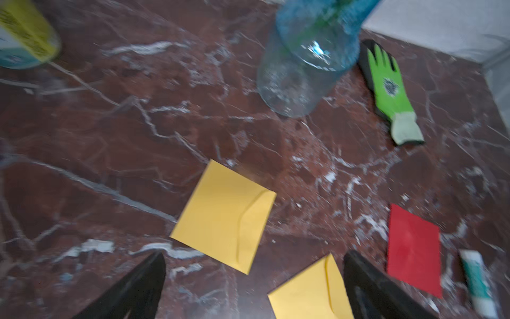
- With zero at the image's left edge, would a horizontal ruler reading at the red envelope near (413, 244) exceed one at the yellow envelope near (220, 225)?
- yes
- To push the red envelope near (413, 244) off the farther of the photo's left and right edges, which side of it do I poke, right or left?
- right
